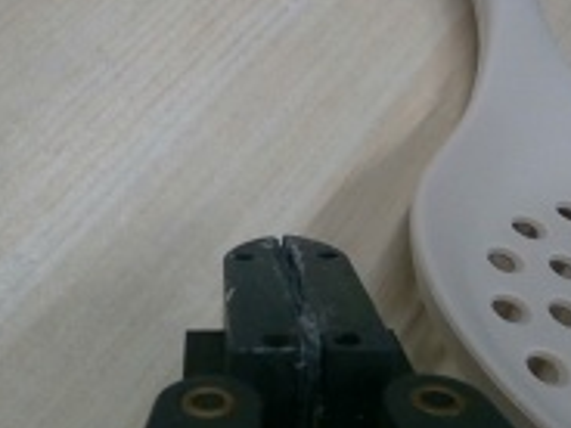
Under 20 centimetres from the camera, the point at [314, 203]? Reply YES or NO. YES
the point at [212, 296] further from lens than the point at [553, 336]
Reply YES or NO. YES
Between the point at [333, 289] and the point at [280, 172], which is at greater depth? The point at [280, 172]
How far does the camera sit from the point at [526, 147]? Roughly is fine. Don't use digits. Fourteen centimetres
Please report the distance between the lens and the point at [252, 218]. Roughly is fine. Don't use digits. Thirteen centimetres
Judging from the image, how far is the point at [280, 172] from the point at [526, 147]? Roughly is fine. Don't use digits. Five centimetres
